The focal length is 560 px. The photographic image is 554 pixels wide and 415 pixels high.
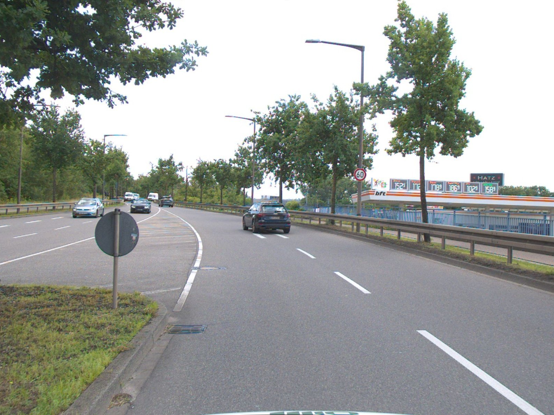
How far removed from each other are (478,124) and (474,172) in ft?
123

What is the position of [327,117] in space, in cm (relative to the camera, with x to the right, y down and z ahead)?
(278, -472, 3067)

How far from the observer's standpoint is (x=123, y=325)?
6514 mm

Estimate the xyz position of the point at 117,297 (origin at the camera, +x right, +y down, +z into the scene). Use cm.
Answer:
(-245, 133, 863)

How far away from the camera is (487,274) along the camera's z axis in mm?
12328

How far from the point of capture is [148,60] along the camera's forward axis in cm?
820

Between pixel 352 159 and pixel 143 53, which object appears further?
pixel 352 159

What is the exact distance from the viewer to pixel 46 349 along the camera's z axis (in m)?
5.65

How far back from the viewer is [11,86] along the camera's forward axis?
715 centimetres

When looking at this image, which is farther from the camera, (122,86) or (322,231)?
(322,231)

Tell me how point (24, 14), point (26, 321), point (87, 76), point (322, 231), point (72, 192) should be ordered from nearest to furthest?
point (24, 14) → point (26, 321) → point (87, 76) → point (322, 231) → point (72, 192)

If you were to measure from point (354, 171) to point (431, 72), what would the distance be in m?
8.20

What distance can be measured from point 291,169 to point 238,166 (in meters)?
16.2

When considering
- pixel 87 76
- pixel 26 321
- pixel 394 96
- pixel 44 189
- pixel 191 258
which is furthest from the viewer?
pixel 44 189

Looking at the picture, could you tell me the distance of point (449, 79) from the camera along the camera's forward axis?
1931 centimetres

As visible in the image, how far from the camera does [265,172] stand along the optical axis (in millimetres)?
45761

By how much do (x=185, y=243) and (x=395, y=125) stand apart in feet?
29.2

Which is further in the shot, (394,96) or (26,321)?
(394,96)

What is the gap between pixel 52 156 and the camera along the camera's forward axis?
5281 centimetres

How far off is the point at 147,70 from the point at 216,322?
3.72 meters

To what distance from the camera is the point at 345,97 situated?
30027 mm

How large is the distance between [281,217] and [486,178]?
118ft

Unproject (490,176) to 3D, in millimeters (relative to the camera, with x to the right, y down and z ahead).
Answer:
(20988, -2941, 54665)
